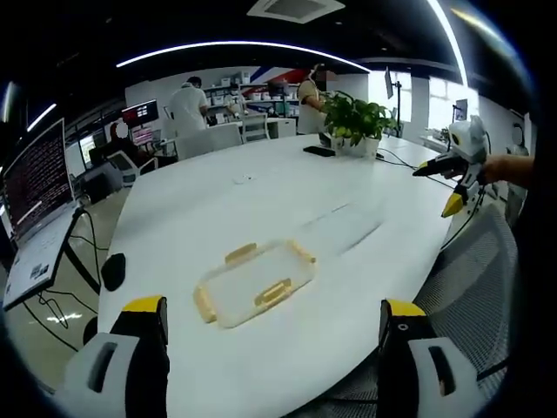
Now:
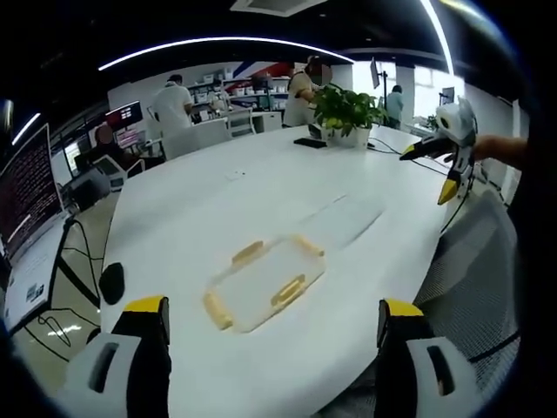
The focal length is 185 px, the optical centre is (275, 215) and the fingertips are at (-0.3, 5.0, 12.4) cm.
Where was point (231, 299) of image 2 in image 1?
[219, 295]
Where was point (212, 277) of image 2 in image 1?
[206, 273]
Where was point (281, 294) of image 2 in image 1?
[265, 295]
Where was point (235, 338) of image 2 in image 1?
[219, 333]
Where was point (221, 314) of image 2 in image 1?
[207, 308]
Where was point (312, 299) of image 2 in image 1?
[296, 303]
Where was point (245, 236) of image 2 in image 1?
[243, 238]
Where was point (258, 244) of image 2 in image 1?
[251, 246]
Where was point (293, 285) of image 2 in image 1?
[278, 287]
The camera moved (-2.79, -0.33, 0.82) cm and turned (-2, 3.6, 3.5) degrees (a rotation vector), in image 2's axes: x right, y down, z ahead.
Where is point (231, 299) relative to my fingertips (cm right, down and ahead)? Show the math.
Match in image 1: (219, 295)
Lens distortion: too large to triangulate
Depth ≈ 24.8 cm
Right of the camera ≈ -6.4 cm
Down from the camera ≈ 12.4 cm
From the fingertips = (right, down, depth) - fingertips = (-6.4, 12.4, 24.8) - (-0.3, 5.0, 12.4) = (-6.1, 7.4, 12.4) cm
Between the fingers? no
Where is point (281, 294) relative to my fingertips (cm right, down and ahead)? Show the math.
Match in image 1: (265, 295)
Lens distortion: small
Without the rotation = (265, 295) rotated by (2, -3.6, -3.5) degrees = (258, 289)
Shift in x = 258 - 281 = -23 px
Pixels from centre = 258 - 275 = -17 px
Depth = (focal length * move right - pixels from centre * move ahead) / shift = (185 * (-2.79) - (-17) * 0.82) / (-23) = (-516.15 - (-13.94)) / (-23) = -502.21 / (-23) = 21.8 cm
Right of the camera ≈ 0.8 cm
Down from the camera ≈ 10.0 cm
From the fingertips = (right, down, depth) - fingertips = (0.8, 10.0, 21.8) - (-0.3, 5.0, 12.4) = (1.1, 5.0, 9.4) cm
Between the fingers? no
